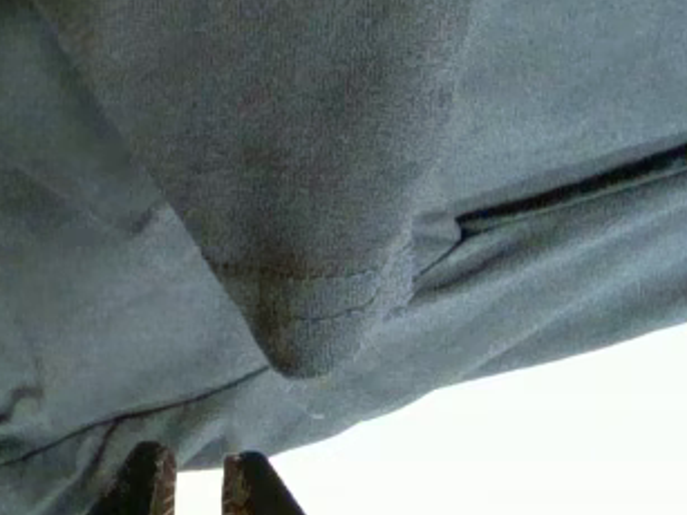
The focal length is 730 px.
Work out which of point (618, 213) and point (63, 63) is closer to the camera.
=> point (63, 63)
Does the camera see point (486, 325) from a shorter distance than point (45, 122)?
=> nope
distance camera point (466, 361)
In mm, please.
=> 286
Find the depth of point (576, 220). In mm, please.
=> 256
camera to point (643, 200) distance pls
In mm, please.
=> 258
